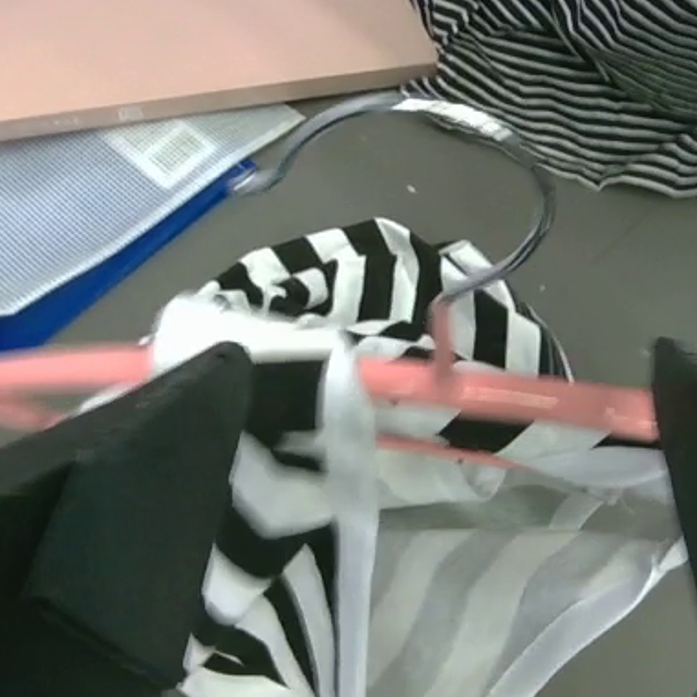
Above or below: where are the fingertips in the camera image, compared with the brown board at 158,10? In the camera image, the fingertips are below the brown board at 158,10.
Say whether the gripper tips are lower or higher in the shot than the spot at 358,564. In the shot, the gripper tips appear higher than the spot at 358,564.
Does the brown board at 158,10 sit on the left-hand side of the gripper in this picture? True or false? True
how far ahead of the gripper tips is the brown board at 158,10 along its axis About 14 inches, forward only.
